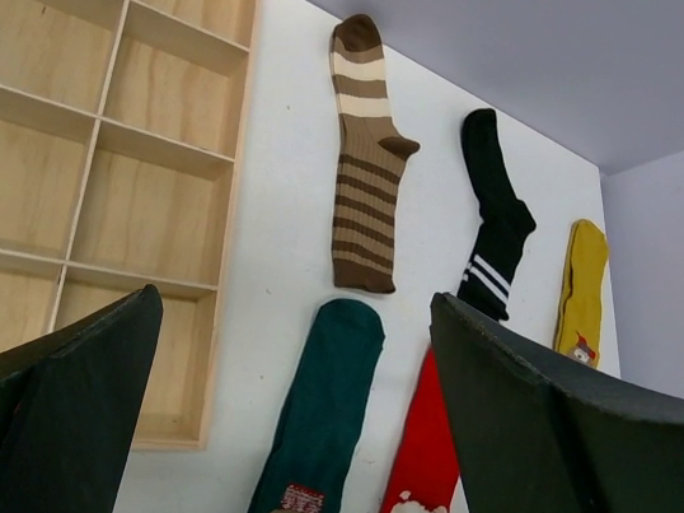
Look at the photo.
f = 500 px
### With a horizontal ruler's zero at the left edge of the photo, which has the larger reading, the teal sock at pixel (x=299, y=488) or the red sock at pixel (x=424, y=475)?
the red sock

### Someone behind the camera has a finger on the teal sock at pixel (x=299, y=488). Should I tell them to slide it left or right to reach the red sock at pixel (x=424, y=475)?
right

